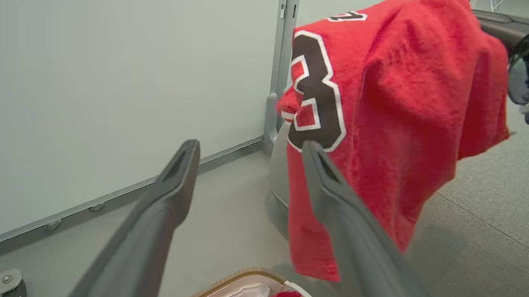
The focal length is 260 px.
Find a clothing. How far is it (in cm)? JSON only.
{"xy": [396, 94], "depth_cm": 14.8}
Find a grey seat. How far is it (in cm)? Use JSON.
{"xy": [491, 254], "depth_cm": 30.8}
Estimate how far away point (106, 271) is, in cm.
5.6
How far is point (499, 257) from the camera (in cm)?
30.3
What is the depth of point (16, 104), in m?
0.45
